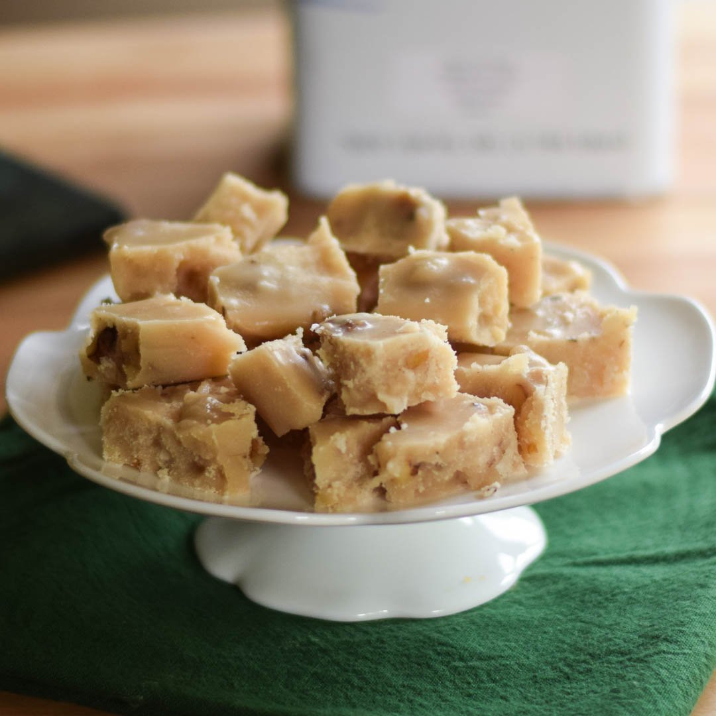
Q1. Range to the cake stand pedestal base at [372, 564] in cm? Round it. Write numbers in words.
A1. forty-eight centimetres

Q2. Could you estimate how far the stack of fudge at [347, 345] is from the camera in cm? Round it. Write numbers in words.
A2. forty-three centimetres

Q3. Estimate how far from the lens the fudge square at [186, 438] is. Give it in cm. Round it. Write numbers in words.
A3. forty-four centimetres

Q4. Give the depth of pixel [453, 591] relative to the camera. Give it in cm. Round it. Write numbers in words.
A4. forty-seven centimetres

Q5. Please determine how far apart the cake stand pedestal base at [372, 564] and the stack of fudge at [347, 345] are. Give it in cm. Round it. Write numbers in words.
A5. eight centimetres

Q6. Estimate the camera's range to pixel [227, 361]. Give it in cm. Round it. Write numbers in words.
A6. forty-five centimetres

